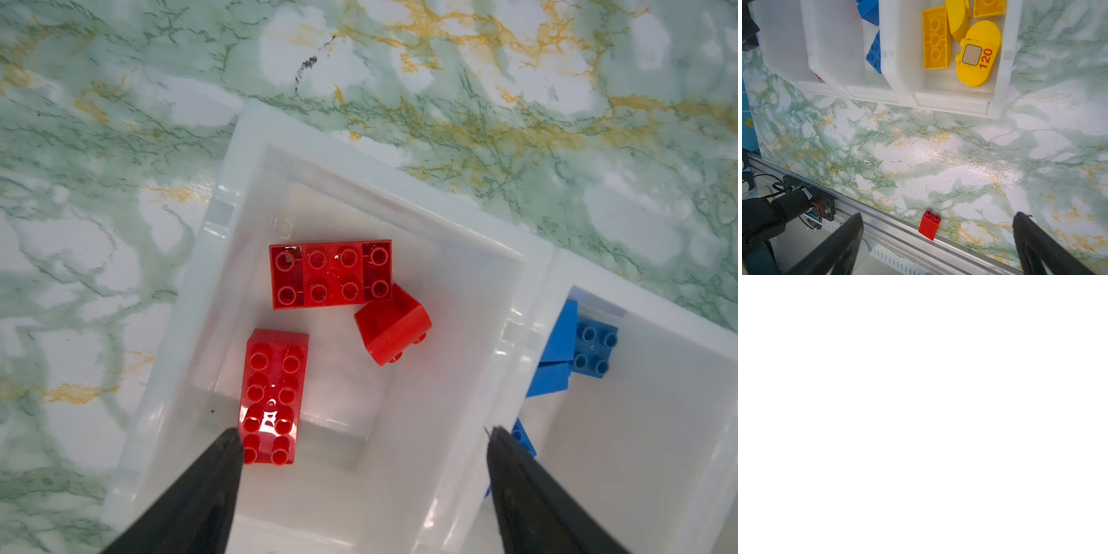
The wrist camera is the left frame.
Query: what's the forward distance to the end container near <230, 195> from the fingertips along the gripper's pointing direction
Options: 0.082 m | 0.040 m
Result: 0.040 m
